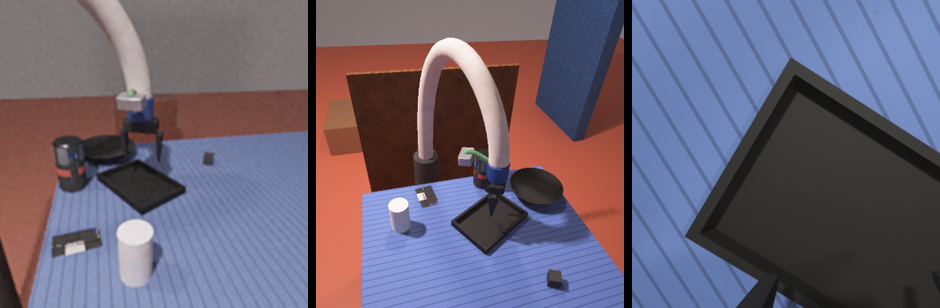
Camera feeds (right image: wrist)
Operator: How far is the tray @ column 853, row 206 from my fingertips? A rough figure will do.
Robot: 3 inches
